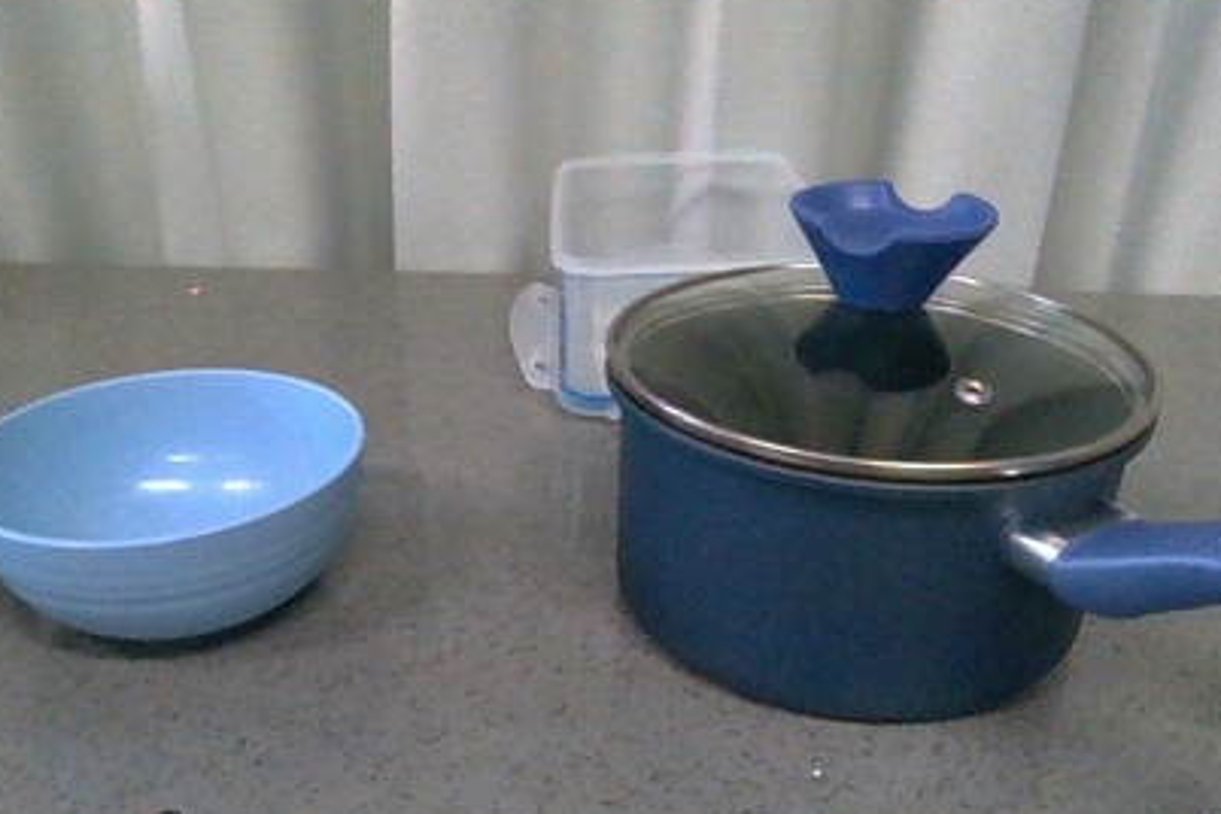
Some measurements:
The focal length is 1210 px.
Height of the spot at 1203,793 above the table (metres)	0.000
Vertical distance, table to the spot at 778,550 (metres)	0.058
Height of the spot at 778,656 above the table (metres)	0.022
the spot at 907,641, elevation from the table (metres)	0.033
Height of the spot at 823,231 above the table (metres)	0.130
